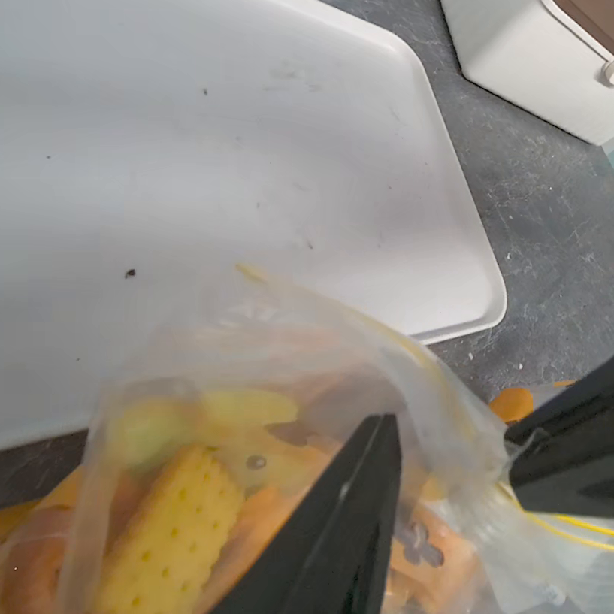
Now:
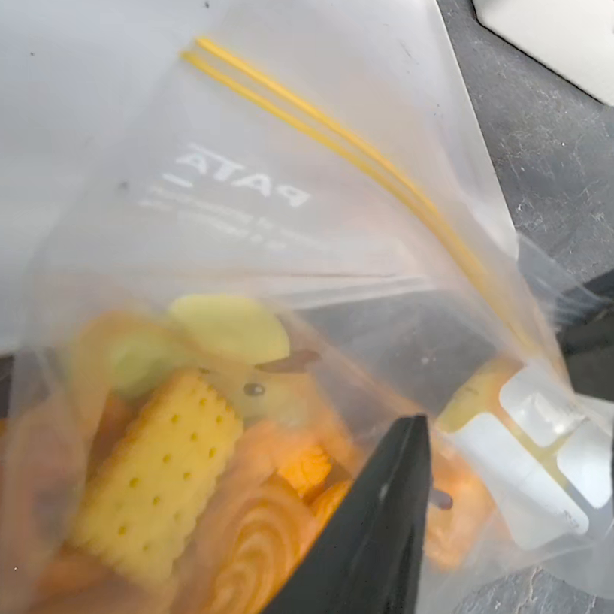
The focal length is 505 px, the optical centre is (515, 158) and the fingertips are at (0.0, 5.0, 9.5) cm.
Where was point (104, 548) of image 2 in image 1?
out of view
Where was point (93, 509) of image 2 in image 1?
[110, 583]
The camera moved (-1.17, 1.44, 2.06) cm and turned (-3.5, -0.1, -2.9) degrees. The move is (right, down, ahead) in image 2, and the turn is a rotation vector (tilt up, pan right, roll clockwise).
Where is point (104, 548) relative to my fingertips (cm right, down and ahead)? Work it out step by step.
Same point in image 1: out of view, so can't triangulate
Depth ≈ 12.3 cm
Right of the camera ≈ -10.0 cm
Down from the camera ≈ 8.9 cm
Offset = (right, down, depth) − fingertips = (-10.0, 8.9, 12.3) − (0.0, 5.0, 9.5) = (-10.0, 3.9, 2.8) cm
If I closed now, would that point be between the fingertips? no
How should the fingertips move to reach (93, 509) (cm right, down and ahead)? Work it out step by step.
Same point in image 1: (110, 583)
Lens distortion: small
Without the rotation = (110, 583) rotated by (3.5, 0.1, 2.9) degrees = (111, 513)
Shift in x = 111 − 93 = 18 px
Pixels from centre = 111 − 515 = -404 px
Depth = (focal length × move right − pixels from centre × move ahead) ÷ shift = (505 × (-1.17) − (-404) × 2.06) ÷ 18 = (-590.85 − (-832.24)) ÷ 18 = 241.39 ÷ 18 = 13.4 cm
Right of the camera ≈ -11.2 cm
Down from the camera ≈ 8.7 cm
Offset = (right, down, depth) − fingertips = (-11.2, 8.7, 13.4) − (0.0, 5.0, 9.5) = (-11.2, 3.7, 3.9) cm
If I closed now, would that point be between the fingertips? no
